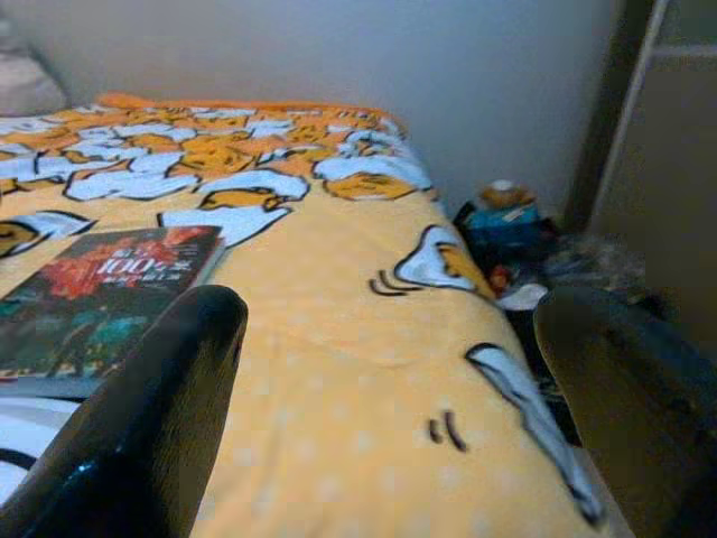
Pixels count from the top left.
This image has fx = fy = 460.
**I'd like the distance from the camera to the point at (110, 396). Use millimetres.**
~61 millimetres

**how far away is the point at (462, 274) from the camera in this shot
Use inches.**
~16.9 inches

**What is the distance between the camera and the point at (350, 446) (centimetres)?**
~23.9 centimetres

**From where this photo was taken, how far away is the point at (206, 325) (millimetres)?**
~81 millimetres

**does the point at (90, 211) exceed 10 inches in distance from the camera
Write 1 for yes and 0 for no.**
1

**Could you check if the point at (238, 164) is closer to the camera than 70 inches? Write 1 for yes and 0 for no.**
1

